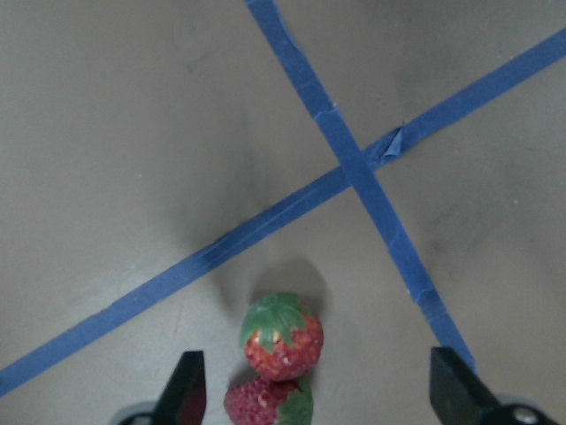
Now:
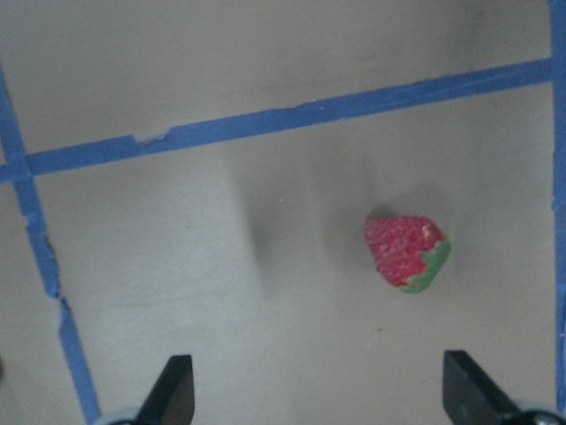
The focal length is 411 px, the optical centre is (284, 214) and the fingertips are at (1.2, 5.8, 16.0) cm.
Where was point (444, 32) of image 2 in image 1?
[221, 184]
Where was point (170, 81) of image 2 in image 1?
out of view
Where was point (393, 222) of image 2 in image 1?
[236, 397]
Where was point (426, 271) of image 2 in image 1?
out of view
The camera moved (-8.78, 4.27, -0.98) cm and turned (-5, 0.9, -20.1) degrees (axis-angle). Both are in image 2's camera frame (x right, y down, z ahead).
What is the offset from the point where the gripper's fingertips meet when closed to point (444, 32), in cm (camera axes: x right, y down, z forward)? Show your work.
Match in image 1: (221, 184)
Lens distortion: small
Corrected for the turn = (221, 184) rotated by (5, -0.9, 20.1) degrees = (234, 127)
Shift in x = 234 - 444 = -210 px
Pixels from centre = 234 - 284 = -50 px
Depth = (focal length · move right - pixels from centre · move ahead) / shift = (411 · (-8.78) - (-50) · (-0.98)) / (-210) = (-3608.58 - 49) / (-210) = -3657.58 / (-210) = 17.4 cm
Right of the camera = (x - centre x) · depth / focal length = (444 - 284) · 17.4 / 411 = 6.8 cm
Down from the camera = (y - centre y) · depth / focal length = (32 - 214) · 17.4 / 411 = -7.7 cm
From the fingertips = (right, down, depth) - fingertips = (6.8, -7.7, 17.4) - (1.2, 5.8, 16.0) = (5.6, -13.5, 1.4) cm
Between the fingers? no
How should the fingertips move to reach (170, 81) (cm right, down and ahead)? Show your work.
Match in image 1: out of view, so can't triangulate
Depth ≈ 17.7 cm
Right of the camera = (x - centre x) · depth / focal length = (170 - 284) · 17.7 / 411 = -4.9 cm
Down from the camera = (y - centre y) · depth / focal length = (81 - 214) · 17.7 / 411 = -5.7 cm
From the fingertips = (right, down, depth) - fingertips = (-4.9, -5.7, 17.7) - (1.2, 5.8, 16.0) = (-6.1, -11.5, 1.7) cm
Between the fingers? no
